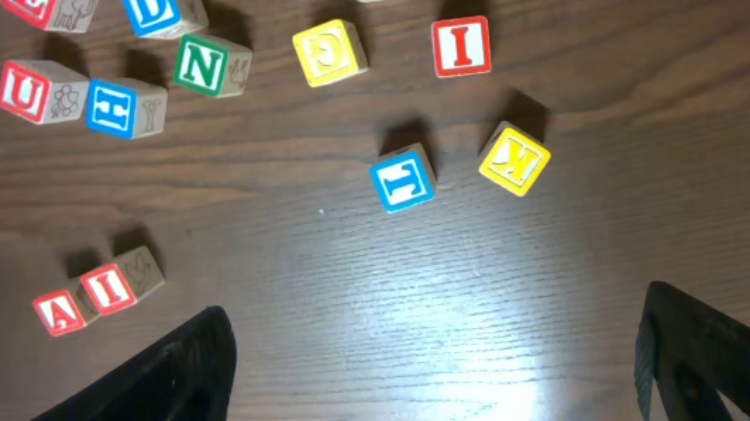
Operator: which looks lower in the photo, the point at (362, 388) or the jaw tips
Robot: The point at (362, 388).
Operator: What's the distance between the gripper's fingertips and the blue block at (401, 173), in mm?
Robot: 172 mm.
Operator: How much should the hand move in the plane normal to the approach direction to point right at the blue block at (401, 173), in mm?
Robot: 14 mm left; 43 mm down.
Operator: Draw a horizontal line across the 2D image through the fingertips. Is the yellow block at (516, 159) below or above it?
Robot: Above.
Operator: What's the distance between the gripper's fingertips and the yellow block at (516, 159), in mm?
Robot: 174 mm.
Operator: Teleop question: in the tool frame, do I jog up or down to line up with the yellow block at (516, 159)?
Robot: Down.
